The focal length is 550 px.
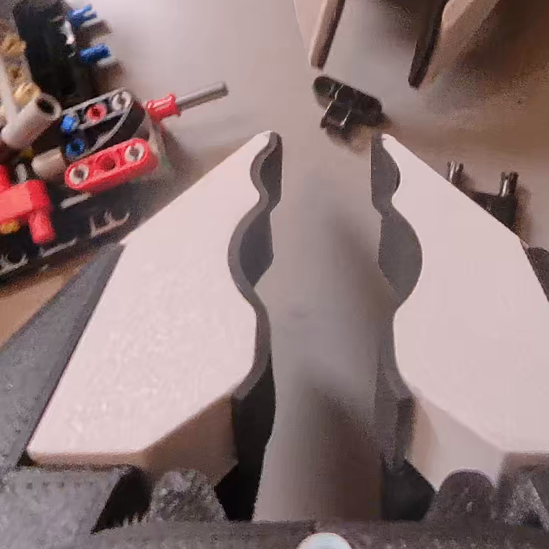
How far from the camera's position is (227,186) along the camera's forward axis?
110 mm

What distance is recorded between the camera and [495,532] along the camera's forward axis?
2.19 inches

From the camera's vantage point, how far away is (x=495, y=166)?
161 millimetres

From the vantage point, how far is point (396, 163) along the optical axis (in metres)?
0.113

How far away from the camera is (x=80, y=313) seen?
0.087 meters

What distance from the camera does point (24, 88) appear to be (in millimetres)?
149

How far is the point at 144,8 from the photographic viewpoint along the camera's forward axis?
183 millimetres

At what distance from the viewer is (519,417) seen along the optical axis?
6.8 centimetres

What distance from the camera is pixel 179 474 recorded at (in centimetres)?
6.6
